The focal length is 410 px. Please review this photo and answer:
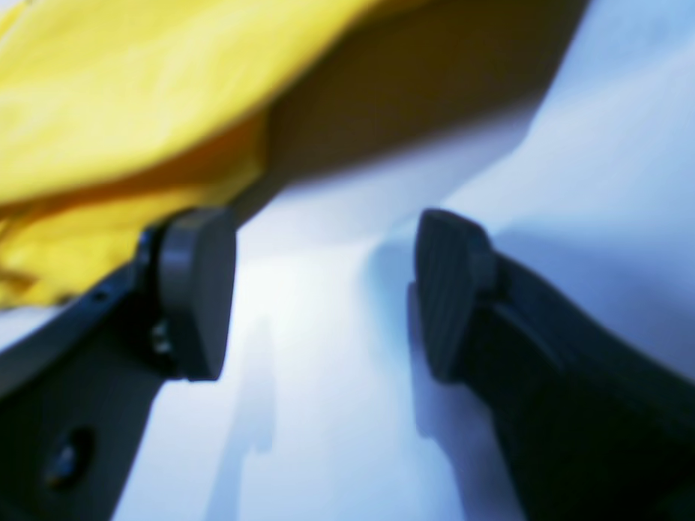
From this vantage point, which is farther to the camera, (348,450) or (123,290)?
(348,450)

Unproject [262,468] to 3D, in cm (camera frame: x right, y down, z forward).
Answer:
(-3.5, 8.4, 16.3)

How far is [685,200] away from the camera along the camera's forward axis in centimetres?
12.5

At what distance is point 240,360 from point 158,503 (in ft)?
0.258

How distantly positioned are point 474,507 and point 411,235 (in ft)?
0.302

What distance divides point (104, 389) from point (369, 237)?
105mm

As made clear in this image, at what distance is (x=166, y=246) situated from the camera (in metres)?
0.079

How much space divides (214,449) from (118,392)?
11.5cm

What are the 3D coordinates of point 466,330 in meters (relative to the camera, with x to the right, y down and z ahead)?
(0.023, 0.014, 0.082)

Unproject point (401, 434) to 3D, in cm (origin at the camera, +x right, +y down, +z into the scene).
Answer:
(1.9, 6.2, 14.7)

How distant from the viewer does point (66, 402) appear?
60 millimetres

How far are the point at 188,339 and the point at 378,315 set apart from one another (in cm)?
8.3

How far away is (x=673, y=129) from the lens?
0.127m

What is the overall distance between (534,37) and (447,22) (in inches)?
1.20

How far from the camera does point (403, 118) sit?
154 mm

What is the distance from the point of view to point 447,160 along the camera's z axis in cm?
14.8

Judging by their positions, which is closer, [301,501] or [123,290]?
[123,290]

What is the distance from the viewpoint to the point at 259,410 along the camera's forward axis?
0.166 m

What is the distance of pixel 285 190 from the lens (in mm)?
169

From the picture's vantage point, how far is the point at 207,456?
172 millimetres

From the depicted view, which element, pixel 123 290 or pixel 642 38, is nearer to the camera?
pixel 123 290
